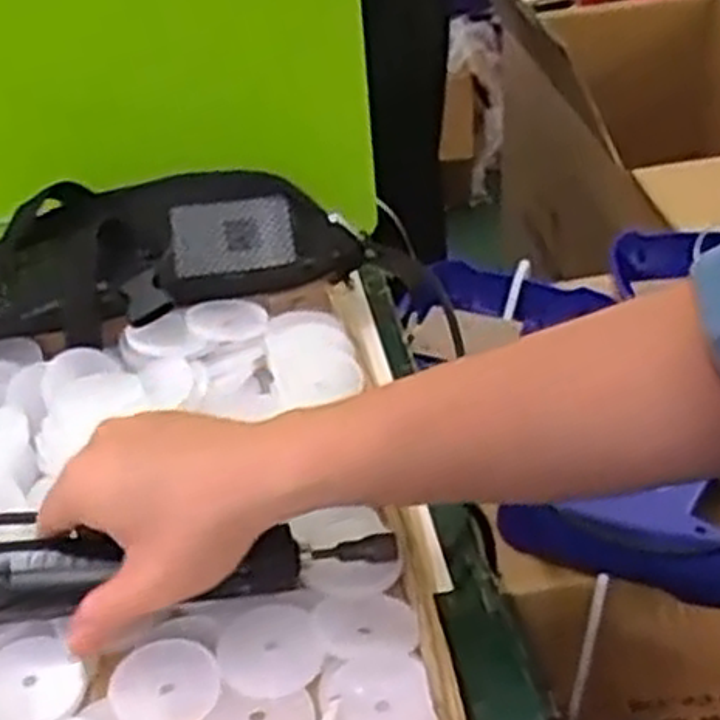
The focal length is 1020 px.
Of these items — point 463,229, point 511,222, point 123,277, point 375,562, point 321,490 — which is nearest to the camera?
point 321,490

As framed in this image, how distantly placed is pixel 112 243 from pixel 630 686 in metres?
0.447

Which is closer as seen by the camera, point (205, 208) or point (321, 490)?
point (321, 490)

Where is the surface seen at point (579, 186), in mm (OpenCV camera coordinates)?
(367, -288, 1763)

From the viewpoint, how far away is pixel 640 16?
2041 millimetres

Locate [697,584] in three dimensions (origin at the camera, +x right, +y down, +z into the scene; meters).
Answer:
(0.210, 0.140, 0.640)

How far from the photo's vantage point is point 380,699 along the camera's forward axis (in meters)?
0.444

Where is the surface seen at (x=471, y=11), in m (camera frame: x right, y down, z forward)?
(0.244, -0.768, 2.340)

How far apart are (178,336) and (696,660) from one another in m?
0.402

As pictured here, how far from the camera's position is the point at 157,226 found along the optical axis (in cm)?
68.1

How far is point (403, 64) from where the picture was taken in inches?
53.62

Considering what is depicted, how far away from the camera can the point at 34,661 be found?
1.554 ft

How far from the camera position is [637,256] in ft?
3.007

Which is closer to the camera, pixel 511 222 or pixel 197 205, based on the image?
pixel 197 205

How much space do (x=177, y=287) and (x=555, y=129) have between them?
1.247 meters

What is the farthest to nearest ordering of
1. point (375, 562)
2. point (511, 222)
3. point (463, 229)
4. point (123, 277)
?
point (463, 229) → point (511, 222) → point (123, 277) → point (375, 562)

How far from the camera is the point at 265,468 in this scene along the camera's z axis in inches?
17.16

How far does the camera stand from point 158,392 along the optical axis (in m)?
0.620

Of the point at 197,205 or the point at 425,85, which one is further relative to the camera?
the point at 425,85

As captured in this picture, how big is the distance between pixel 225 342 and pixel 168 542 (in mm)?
226

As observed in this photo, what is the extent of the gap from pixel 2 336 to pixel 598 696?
1.496ft

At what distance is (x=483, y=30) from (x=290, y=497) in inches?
82.57

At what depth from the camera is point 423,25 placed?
4.501 ft
